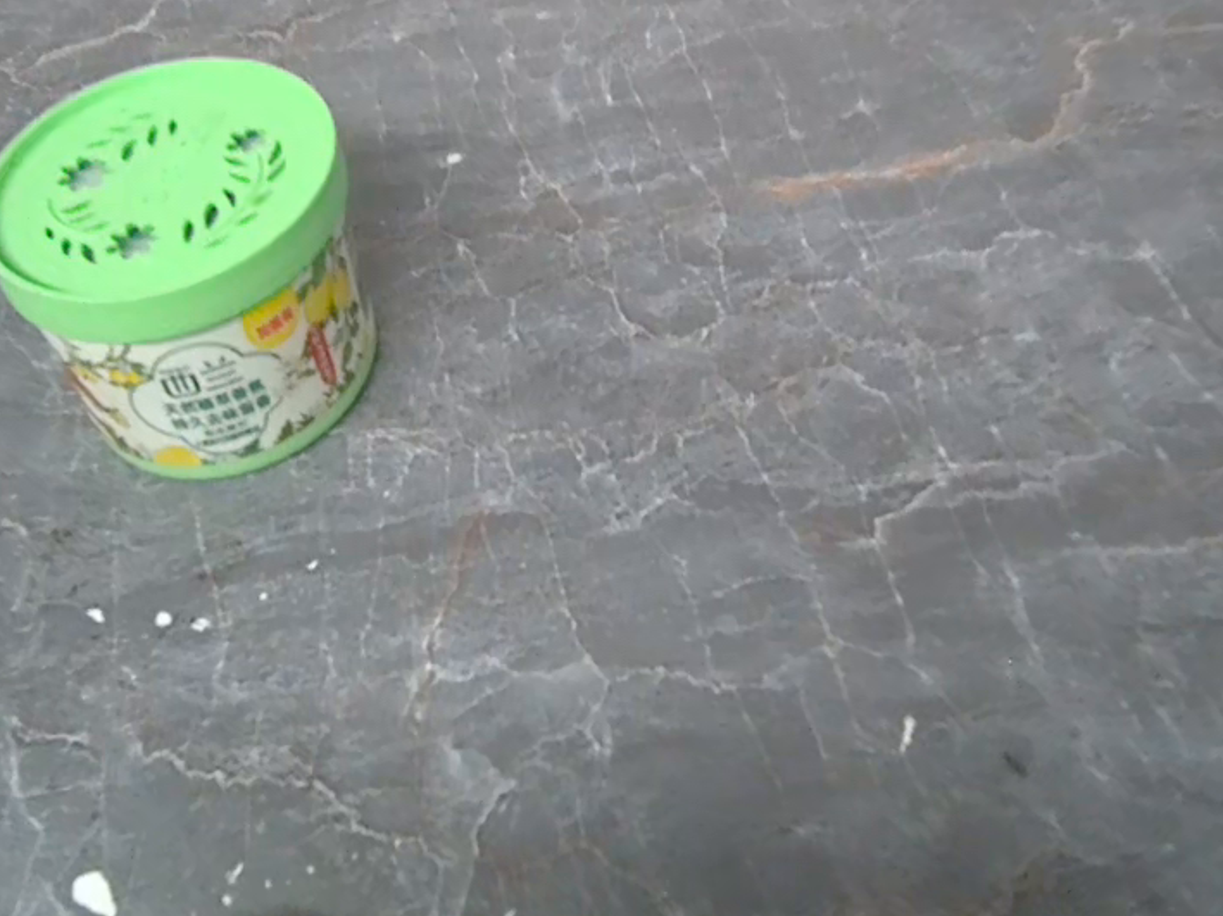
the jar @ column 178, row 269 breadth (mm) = 59
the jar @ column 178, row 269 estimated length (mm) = 84
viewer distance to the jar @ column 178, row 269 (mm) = 208
